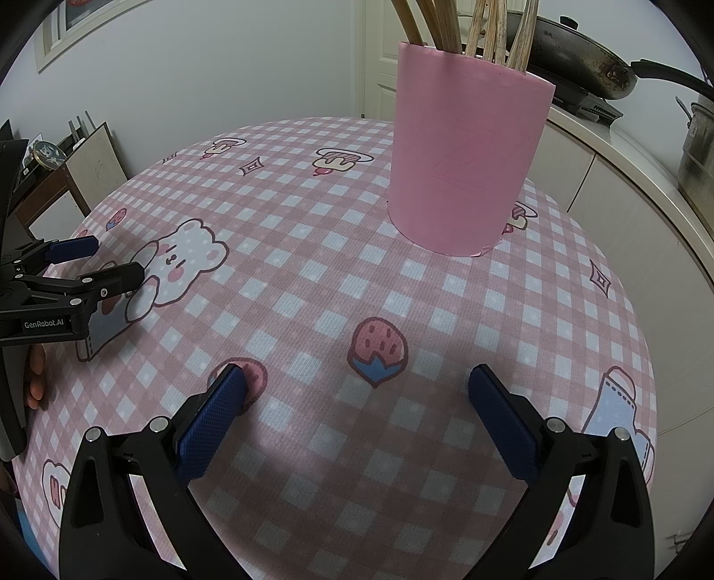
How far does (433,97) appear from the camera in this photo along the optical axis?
8.9cm

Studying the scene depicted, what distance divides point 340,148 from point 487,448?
0.250 metres

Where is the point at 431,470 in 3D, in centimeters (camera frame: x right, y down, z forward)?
(2.9, 6.9, 8.7)

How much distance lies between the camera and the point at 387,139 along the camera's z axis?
244 mm

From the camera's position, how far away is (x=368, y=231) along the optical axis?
163 millimetres

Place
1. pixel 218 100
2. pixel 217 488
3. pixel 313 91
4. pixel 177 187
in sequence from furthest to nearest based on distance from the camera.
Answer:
pixel 313 91 > pixel 218 100 > pixel 177 187 > pixel 217 488

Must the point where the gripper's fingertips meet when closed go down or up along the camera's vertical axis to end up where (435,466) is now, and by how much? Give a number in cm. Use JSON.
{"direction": "down", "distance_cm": 3.1}

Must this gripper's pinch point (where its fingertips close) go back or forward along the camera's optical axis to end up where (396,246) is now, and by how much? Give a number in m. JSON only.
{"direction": "forward", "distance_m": 0.027}

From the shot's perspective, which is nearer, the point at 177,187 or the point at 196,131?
the point at 177,187

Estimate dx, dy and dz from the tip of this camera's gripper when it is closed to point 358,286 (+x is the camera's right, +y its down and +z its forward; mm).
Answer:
(1, -39, 10)

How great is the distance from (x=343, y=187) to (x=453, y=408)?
0.160 m

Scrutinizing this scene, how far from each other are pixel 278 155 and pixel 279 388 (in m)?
0.209

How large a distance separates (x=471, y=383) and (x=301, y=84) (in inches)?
62.47

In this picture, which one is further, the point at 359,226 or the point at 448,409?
the point at 359,226

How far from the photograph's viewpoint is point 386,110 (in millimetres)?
1196

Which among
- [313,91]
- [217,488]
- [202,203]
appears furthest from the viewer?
[313,91]

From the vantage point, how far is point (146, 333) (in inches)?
4.78

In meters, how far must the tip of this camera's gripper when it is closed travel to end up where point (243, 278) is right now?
0.077

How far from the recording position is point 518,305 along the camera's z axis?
13.2 cm

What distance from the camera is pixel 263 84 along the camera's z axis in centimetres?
106.2

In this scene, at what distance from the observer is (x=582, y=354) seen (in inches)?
4.38

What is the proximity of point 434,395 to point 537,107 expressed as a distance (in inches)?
5.19

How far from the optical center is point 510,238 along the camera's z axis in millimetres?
162

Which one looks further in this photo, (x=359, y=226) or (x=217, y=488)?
(x=359, y=226)

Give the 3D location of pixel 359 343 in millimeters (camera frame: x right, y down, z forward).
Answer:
(2, 23, 121)

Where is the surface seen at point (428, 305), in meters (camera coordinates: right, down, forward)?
(0.036, 0.007, 0.132)

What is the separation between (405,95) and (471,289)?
0.103m
